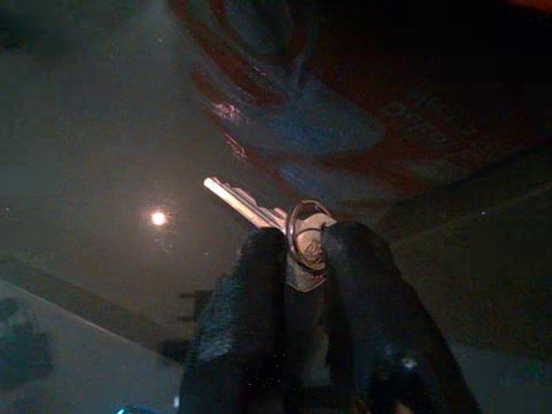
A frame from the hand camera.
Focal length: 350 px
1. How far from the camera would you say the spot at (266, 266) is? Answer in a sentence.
The spot at (266, 266) has a depth from the camera of 7.6 cm.
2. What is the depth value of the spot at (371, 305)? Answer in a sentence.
Looking through the camera, the spot at (371, 305) is about 6.5 cm away.
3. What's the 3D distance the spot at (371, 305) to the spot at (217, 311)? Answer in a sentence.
The distance of the spot at (371, 305) from the spot at (217, 311) is about 2.9 cm.
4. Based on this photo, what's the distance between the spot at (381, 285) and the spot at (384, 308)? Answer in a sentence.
Measured in 3D, the distance from the spot at (381, 285) to the spot at (384, 308) is 0.5 cm.
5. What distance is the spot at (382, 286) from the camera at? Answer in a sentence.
The camera sees the spot at (382, 286) at a depth of 6.8 cm.
